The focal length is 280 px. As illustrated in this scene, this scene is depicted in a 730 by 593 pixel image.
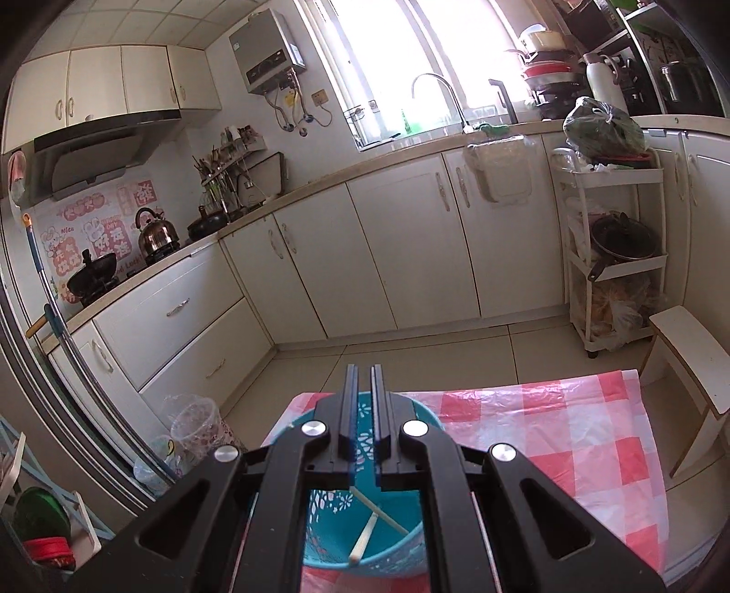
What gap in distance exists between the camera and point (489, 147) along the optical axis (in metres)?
0.652

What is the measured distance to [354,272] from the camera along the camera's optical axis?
1.163m

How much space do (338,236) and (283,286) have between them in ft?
1.324

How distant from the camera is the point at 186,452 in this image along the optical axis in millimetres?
737

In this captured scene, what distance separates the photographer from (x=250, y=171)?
154.0cm

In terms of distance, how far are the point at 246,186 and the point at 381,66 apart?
3.578 ft

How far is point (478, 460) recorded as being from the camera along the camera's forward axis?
70 millimetres

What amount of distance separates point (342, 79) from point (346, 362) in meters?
1.580

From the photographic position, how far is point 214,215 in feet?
4.497

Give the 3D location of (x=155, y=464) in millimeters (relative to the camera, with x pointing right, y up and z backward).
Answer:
(-572, -432, -510)

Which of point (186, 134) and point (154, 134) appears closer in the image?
point (154, 134)

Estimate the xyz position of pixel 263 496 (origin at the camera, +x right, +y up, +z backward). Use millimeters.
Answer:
(-23, -44, -51)

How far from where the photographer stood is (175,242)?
1221 millimetres

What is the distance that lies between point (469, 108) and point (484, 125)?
2.027 feet

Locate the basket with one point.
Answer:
(402, 554)

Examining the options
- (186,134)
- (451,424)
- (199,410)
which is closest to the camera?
(451,424)

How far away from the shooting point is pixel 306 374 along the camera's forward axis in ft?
4.303
